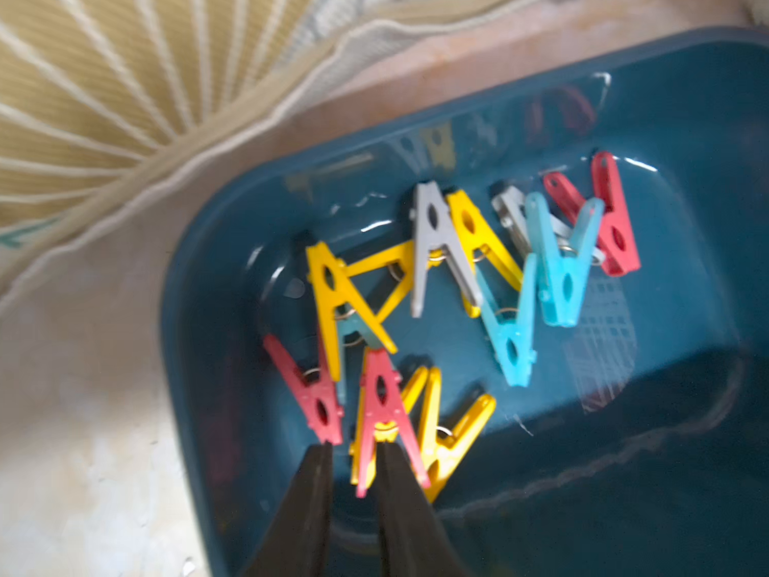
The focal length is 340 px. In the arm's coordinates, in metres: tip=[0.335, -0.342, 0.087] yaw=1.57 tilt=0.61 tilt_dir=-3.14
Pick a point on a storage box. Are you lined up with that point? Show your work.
Storage box: pixel (649, 440)
Spot straight below the gripper: (349, 404)
Error right in the picture: about 0.142 m
Error up in the picture: about -0.017 m
Picture right, in the arm's axes = (cos(yaw), sin(yaw)) = (cos(1.57), sin(1.57)) = (0.001, 1.000)
Picture up, in the arm's axes = (-sin(yaw), cos(yaw)) = (-1.000, 0.001)
Move = error right * picture right + error up * picture up = 0.142 * (0.001, 1.000) + (-0.017) * (-1.000, 0.001) = (0.017, 0.142) m
Target = tip + move = (0.335, -0.342) + (0.017, 0.142) = (0.352, -0.200) m
Distance to move = sqrt(0.017^2 + 0.142^2) = 0.143 m
Lined up (within 0.02 m)? 0.143 >= 0.02, so no
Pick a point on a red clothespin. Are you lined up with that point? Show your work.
Red clothespin: pixel (380, 414)
Spot straight below the gripper: (349, 404)
Error right in the picture: about 0.013 m
Error up in the picture: about 0.000 m
Picture right, in the arm's axes = (cos(yaw), sin(yaw)) = (cos(1.57), sin(1.57)) = (0.001, 1.000)
Picture up, in the arm's axes = (-sin(yaw), cos(yaw)) = (-1.000, 0.001)
Move = error right * picture right + error up * picture up = 0.013 * (0.001, 1.000) + 0.000 * (-1.000, 0.001) = (0.000, 0.013) m
Target = tip + move = (0.335, -0.342) + (0.000, 0.013) = (0.335, -0.329) m
Distance to move = sqrt(0.000^2 + 0.013^2) = 0.013 m
Lined up (within 0.02 m)? 0.013 < 0.02, so yes
